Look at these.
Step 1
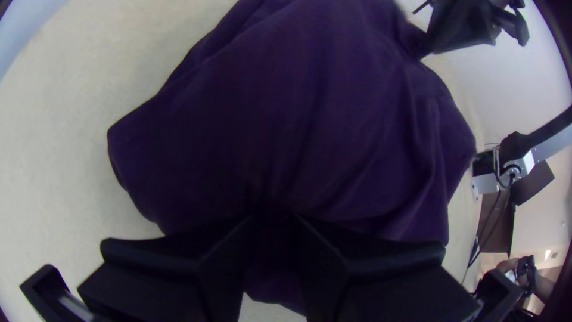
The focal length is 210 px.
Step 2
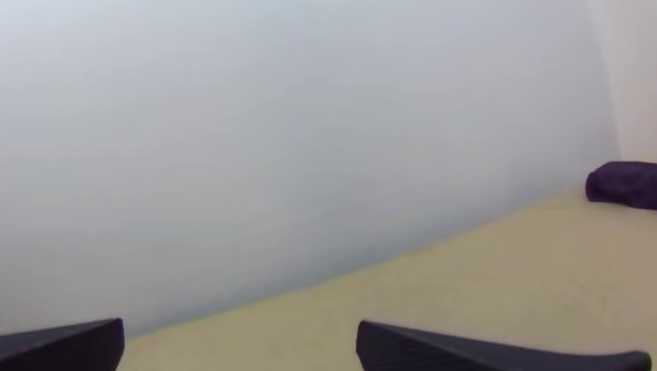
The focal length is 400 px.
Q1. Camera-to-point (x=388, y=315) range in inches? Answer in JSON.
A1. {"estimate_in": 17.5}

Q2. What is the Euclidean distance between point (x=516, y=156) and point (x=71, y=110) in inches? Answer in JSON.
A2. {"estimate_in": 32.5}

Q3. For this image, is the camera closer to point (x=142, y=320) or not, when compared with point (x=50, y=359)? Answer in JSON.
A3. {"estimate": false}

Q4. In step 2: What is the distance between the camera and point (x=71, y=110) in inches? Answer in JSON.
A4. {"estimate_in": 18.4}

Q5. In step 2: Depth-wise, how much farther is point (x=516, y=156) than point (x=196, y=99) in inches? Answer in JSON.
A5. {"estimate_in": 9.7}

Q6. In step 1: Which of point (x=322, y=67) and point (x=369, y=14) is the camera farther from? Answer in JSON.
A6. {"estimate": "point (x=369, y=14)"}

